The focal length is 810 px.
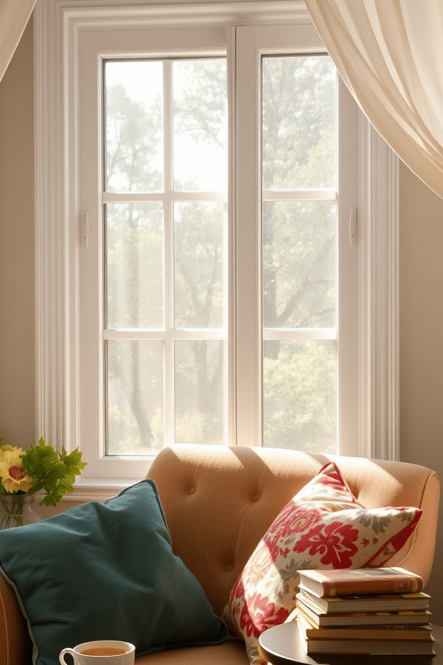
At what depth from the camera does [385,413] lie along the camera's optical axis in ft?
8.37

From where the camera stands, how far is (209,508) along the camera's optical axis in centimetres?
227

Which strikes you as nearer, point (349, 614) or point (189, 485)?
point (349, 614)

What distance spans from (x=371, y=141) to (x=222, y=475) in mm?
1141

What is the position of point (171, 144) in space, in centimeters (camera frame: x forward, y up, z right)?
(273, 63, -17)

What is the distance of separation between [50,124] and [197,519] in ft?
4.49

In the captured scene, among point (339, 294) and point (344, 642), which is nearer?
point (344, 642)

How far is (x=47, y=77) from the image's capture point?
8.74ft

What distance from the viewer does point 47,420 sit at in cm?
265

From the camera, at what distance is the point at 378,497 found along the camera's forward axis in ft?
6.87

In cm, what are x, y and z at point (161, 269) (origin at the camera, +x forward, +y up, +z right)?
(274, 21, -21)

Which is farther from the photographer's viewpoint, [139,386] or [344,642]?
[139,386]

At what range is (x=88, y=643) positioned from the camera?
1417mm

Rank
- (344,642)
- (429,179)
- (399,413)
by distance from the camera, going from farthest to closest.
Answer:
1. (399,413)
2. (429,179)
3. (344,642)

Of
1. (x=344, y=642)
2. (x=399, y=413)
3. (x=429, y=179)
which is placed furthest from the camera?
(x=399, y=413)

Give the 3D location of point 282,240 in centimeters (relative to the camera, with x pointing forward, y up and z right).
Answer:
(269, 30, 20)

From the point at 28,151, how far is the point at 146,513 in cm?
132

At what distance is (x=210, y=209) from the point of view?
2732 millimetres

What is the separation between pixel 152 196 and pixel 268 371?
706mm

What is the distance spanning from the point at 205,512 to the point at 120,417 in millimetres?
600

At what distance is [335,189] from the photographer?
105 inches

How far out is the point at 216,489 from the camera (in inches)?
90.3

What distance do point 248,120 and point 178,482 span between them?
1.19 meters
